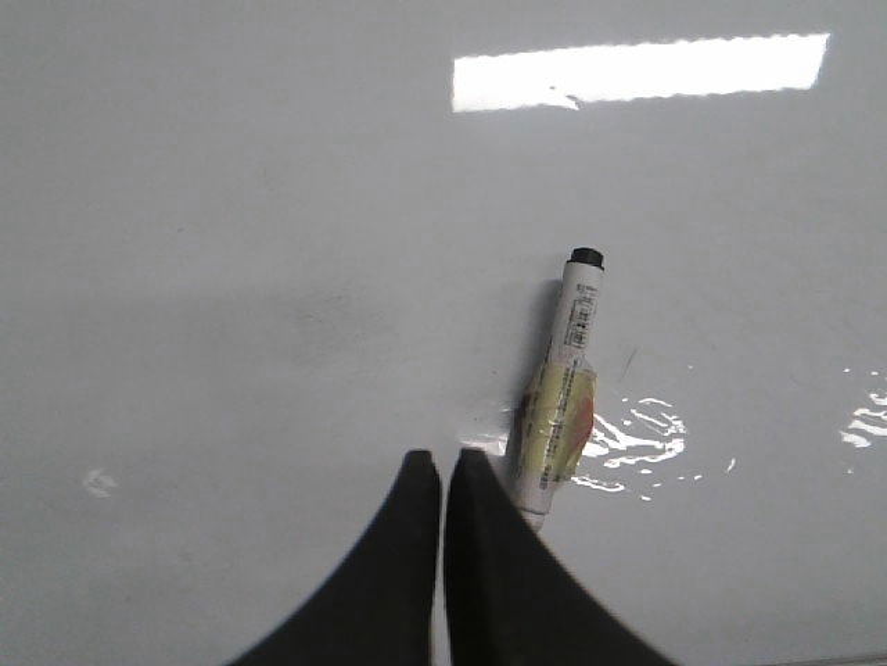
Estimate how far the marker sits to the left or right of the gripper tips. In inches, please.
With respect to the gripper tips, the lateral displacement of the marker is 1.8 in to the right.
How much does the wrist need to advance for the fingertips to be even with the marker (inches)?
The remaining forward travel before the fingers are even with the marker is 5.3 in.
